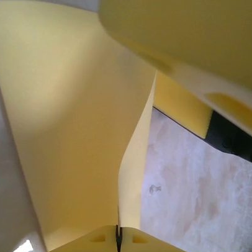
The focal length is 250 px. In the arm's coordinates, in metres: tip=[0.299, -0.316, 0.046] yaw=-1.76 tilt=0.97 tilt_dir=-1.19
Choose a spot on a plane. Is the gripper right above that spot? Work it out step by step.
Plane: pixel (78, 143)
Going straight down, the gripper lands at: (69, 224)
Gap right in the image ~ 0.004 m
Gap up in the image ~ 0.038 m
Image right, in the arm's axes = (cos(yaw), sin(yaw)) = (cos(-1.76), sin(-1.76)) = (-0.188, -0.982)
Image up, in the arm's axes = (-sin(yaw), cos(yaw)) = (0.982, -0.188)
Move = gap right * image right + gap up * image up = 0.004 * (-0.188, -0.982) + 0.038 * (0.982, -0.188) = (0.037, -0.011) m
New position = tip + move = (0.299, -0.316) + (0.037, -0.011) = (0.336, -0.327) m
Distance to move = sqrt(0.037**2 + (-0.011)**2) = 0.039 m
Lined up (within 0.02 m)? 0.039 >= 0.02, so no
